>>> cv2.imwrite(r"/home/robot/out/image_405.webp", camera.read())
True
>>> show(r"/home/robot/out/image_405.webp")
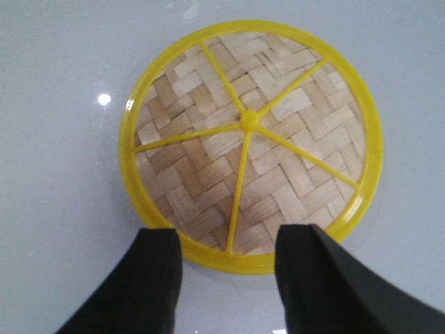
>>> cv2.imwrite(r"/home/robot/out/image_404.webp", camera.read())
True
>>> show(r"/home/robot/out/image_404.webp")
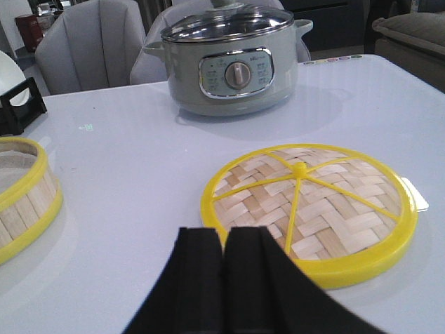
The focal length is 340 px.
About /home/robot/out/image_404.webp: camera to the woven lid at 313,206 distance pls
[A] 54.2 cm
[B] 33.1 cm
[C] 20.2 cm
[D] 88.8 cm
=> [B] 33.1 cm
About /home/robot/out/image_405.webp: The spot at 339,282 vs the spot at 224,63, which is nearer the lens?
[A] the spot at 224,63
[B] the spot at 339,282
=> [B] the spot at 339,282
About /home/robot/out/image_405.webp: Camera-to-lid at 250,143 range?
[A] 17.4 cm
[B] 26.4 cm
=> [B] 26.4 cm
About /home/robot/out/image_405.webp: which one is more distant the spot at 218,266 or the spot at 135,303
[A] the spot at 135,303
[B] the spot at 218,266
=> [B] the spot at 218,266
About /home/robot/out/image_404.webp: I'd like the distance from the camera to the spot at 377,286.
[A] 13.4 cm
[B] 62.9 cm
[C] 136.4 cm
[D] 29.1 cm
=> [D] 29.1 cm
